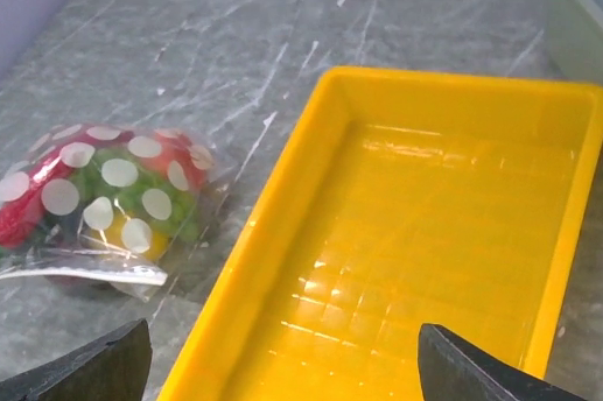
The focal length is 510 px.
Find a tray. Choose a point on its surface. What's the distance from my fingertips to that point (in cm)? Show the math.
Where the fingertips would meet: at (284, 334), depth ≈ 14.9 cm
Tray: at (413, 226), depth ≈ 44.9 cm
Forward = object depth − fingertip depth = 44.9 − 14.9 = 30.0 cm
Right of the fingertips ≈ 10.3 cm
Down from the fingertips ≈ -5.7 cm
Straight-line distance = √(forward² + right² + down²) = √(30.0² + 10.3² + (-5.7)²) = 32.2 cm
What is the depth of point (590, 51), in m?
0.399
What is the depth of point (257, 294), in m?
0.444
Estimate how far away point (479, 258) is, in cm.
41.7
